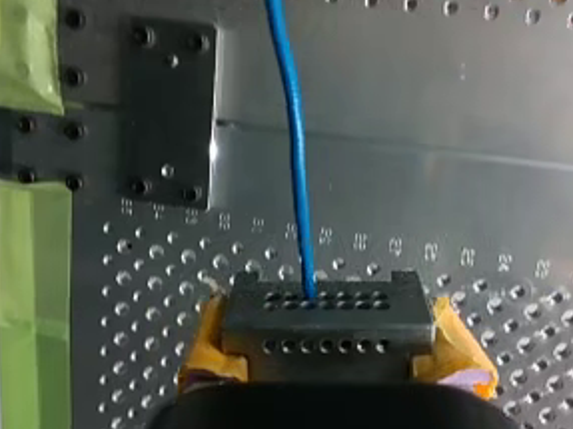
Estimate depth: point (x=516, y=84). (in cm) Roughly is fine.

Around 30 cm

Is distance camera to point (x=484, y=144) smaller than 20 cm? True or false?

False

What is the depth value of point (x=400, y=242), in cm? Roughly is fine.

Around 33 cm

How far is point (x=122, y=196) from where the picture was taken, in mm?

Around 361 mm

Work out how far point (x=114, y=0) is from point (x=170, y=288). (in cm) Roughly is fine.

Around 17 cm

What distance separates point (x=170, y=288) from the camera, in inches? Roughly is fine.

Around 14 in

